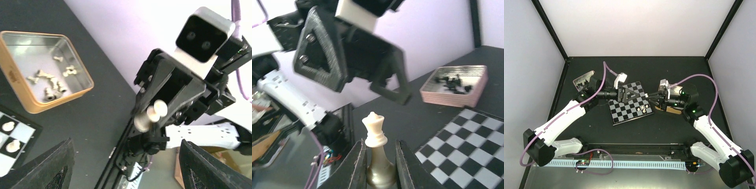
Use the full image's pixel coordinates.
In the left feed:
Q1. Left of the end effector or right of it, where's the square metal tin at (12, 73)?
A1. That's left.

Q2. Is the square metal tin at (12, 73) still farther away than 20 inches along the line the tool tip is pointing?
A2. No

